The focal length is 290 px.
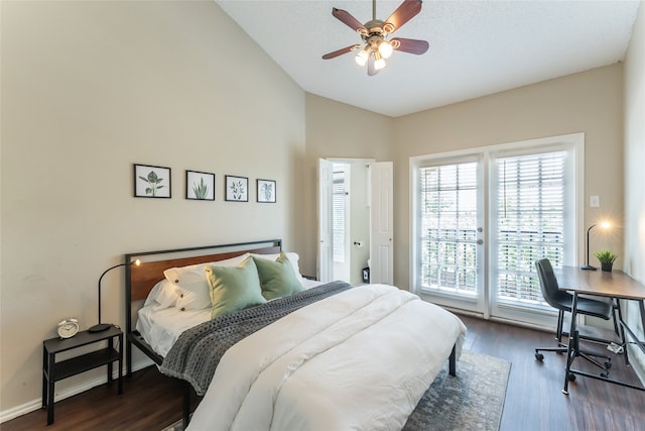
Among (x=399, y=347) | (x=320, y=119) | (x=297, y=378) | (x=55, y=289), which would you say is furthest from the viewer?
(x=320, y=119)

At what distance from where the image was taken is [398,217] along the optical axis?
4.56 meters

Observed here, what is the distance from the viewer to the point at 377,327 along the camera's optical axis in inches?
74.9

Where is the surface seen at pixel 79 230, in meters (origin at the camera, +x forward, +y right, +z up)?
(2.22, -1.85, -0.12)

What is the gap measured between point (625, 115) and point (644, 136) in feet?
2.70

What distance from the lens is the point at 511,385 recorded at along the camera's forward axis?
2336 mm

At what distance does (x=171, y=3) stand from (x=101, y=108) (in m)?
1.26

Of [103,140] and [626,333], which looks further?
[626,333]

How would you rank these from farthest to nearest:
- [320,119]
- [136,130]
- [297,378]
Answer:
[320,119] > [136,130] > [297,378]

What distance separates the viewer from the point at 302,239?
4211 millimetres

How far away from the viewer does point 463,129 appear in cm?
398

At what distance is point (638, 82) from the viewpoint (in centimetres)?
248

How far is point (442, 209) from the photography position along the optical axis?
13.8 ft

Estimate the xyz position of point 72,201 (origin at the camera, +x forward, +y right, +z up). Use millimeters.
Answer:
(2186, -1877, 106)

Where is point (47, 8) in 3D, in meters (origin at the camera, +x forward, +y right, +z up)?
(2.08, -1.96, 1.48)

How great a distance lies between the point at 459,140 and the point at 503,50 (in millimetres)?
1262

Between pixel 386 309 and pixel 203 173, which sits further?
pixel 203 173

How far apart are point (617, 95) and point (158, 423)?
502 cm

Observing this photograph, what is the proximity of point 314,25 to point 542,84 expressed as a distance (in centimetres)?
272

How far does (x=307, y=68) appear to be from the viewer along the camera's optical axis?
365 centimetres

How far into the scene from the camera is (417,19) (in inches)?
102

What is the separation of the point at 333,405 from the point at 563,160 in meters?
3.72

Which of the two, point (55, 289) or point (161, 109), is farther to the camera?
point (161, 109)
